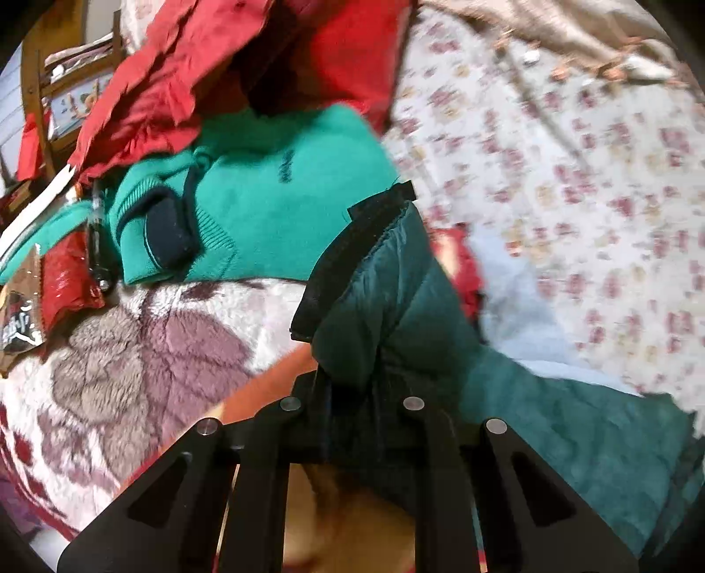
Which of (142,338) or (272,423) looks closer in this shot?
(272,423)

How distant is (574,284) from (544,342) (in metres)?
0.10

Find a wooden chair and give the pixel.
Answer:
[39, 88]

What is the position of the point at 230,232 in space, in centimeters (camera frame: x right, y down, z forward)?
(-7.5, -3.6, 15.8)

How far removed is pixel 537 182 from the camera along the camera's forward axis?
252 millimetres

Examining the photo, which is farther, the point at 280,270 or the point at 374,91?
the point at 374,91

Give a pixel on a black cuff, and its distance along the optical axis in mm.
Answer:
(352,246), 104 mm

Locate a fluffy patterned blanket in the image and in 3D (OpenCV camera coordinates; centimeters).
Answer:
[131,352], at (-12.0, 3.5, 11.2)

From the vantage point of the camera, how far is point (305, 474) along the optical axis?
10.0 centimetres

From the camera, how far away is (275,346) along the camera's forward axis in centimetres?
15.9

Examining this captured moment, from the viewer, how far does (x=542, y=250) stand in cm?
25.4

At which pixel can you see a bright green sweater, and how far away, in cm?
(273, 206), 17.9 cm

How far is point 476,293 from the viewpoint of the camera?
0.23 meters

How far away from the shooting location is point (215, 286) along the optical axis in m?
0.15

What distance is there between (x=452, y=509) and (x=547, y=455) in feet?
0.52

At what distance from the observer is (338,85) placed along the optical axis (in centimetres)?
25.3

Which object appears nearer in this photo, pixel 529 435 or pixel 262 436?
pixel 262 436

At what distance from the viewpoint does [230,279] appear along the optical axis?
0.16 m

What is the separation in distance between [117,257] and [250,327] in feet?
0.34

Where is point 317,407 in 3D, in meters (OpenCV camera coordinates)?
(-0.010, 0.036, 0.077)

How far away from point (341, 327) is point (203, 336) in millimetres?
92
